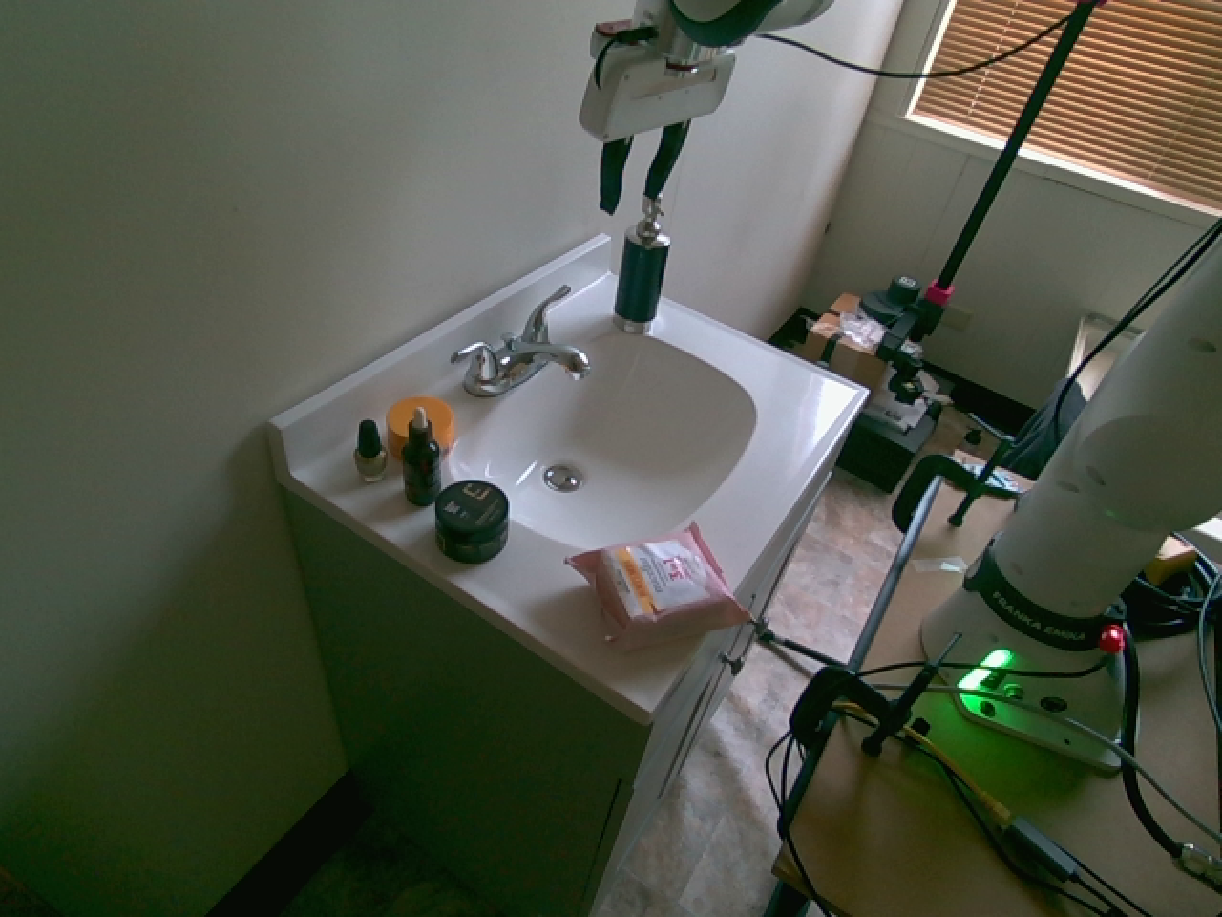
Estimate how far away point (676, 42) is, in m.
0.71
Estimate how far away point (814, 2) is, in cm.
63.4
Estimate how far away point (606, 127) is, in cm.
72.7
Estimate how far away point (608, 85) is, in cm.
70.5
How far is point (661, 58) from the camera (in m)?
0.72
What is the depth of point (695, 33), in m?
0.60
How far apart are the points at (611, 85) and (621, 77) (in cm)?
1.1
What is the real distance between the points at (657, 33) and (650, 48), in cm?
1.6
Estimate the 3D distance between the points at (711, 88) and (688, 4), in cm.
23.9
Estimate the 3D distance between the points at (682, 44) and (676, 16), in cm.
11.0
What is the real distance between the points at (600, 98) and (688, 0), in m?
0.15
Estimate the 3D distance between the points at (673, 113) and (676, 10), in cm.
19.5
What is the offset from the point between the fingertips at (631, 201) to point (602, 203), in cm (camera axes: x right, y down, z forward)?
-3.3, 1.3, -3.2
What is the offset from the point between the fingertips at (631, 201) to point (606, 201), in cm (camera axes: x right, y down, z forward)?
-2.9, 1.3, -3.9
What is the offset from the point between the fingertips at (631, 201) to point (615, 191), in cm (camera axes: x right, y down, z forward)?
-1.8, 0.8, -5.4
